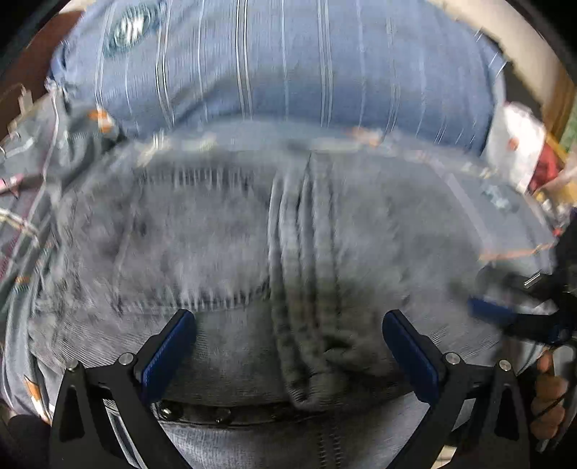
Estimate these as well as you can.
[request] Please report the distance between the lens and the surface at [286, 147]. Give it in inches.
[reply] About 8.6 inches.
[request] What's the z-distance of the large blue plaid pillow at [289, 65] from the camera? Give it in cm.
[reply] Approximately 31.3 centimeters.
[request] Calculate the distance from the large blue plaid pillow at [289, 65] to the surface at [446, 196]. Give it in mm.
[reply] Around 351 millimeters, point to point.
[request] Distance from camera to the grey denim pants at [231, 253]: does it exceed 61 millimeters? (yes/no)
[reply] yes
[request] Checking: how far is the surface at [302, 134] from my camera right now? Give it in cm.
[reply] 32.3 centimeters, roughly.
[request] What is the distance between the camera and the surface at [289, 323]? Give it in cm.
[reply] Roughly 13.0 centimeters from the viewpoint.
